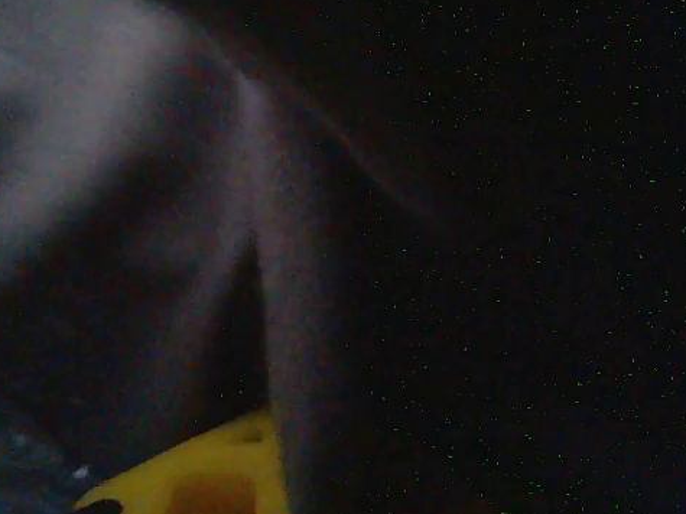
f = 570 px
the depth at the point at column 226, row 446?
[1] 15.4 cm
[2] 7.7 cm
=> [2] 7.7 cm
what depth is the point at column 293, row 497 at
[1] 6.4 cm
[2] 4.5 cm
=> [1] 6.4 cm
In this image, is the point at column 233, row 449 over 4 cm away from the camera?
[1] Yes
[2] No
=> [1] Yes
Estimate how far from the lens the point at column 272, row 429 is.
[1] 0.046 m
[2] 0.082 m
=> [2] 0.082 m
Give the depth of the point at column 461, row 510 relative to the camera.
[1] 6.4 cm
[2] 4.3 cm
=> [1] 6.4 cm
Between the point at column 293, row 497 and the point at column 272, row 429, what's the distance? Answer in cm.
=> 1.8 cm
